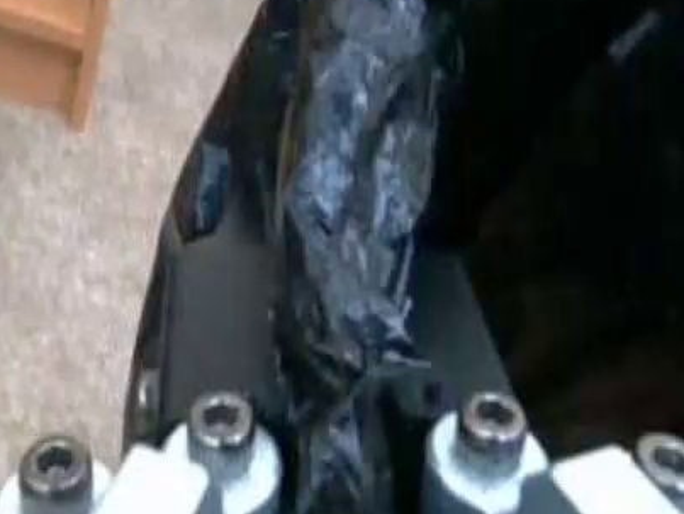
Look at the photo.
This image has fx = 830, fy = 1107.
| camera-to-spot at 355,480 distance | 92mm |
| camera-to-spot at 674,7 distance | 197mm |
| camera-to-spot at 84,172 distance | 639mm |
| camera-to-spot at 29,207 distance | 587mm |
| camera-to-spot at 117,263 distance | 593mm |
| camera-to-spot at 106,316 distance | 558mm |
